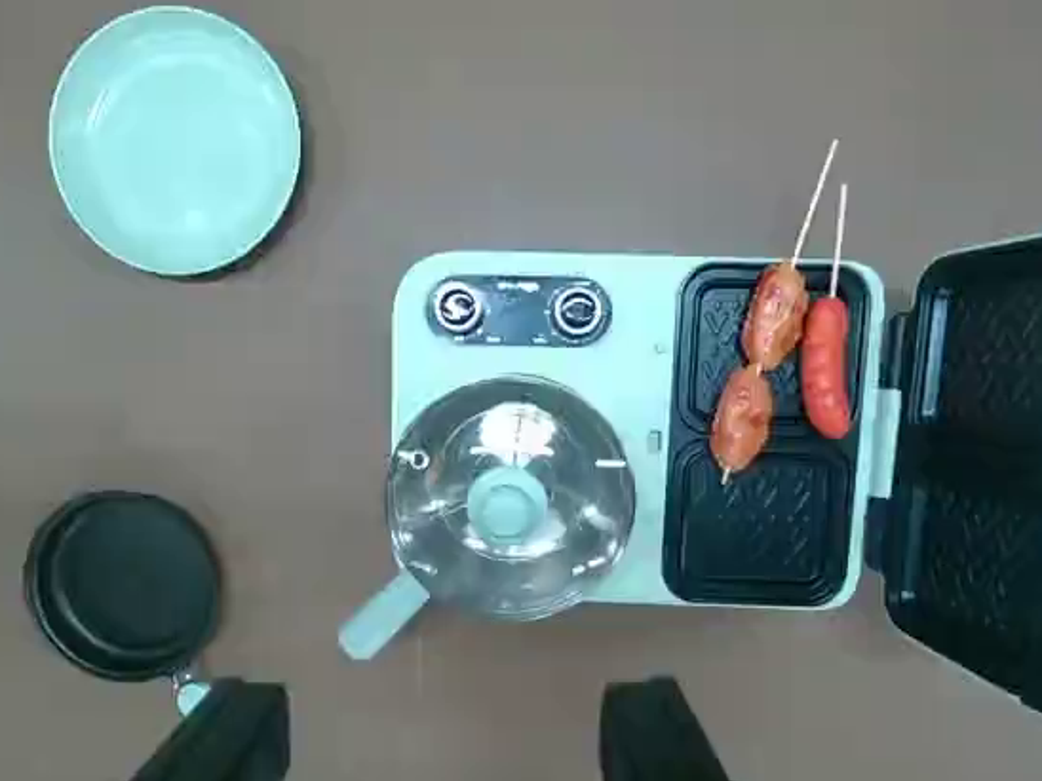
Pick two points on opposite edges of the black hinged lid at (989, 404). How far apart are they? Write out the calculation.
True span ≈ 25.8 cm
Opposite edges: (989, 246), (989, 681)
Apparent span = 681 − 246 = 435 px
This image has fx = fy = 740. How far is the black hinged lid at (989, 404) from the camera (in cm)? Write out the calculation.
Distance = focal length × true span ÷ apparent span = 740 × 25.8 ÷ 435 = 43.9 cm
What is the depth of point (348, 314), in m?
0.592
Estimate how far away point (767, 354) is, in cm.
51.2
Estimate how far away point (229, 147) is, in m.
0.574
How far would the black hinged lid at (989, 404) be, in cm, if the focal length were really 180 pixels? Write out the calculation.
Distance = focal length × true span ÷ apparent span = 180 × 25.8 ÷ 435 = 10.7 cm
